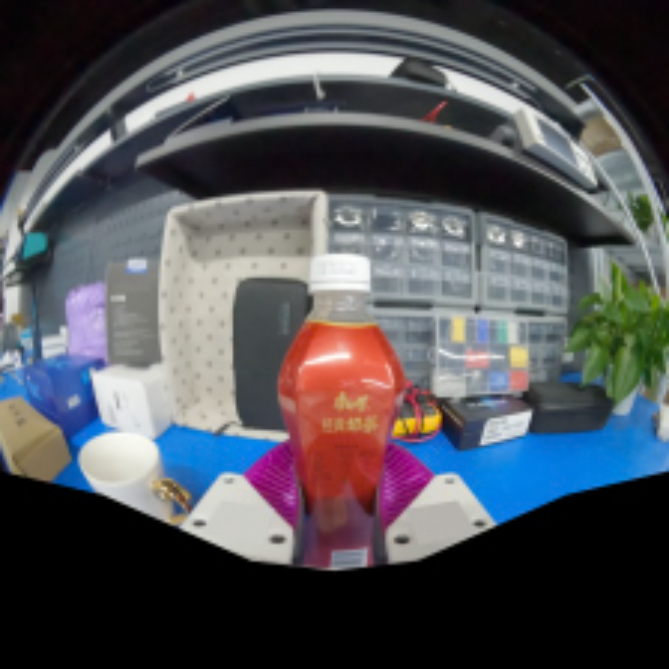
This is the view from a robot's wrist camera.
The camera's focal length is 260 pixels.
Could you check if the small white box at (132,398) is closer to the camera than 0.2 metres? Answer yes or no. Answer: No
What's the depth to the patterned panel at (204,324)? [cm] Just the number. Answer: 41.1
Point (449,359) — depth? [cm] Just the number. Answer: 38.1
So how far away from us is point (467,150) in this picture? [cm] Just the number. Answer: 27.4
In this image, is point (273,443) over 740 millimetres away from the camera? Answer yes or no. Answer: No
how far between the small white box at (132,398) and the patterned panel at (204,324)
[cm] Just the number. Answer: 18.3
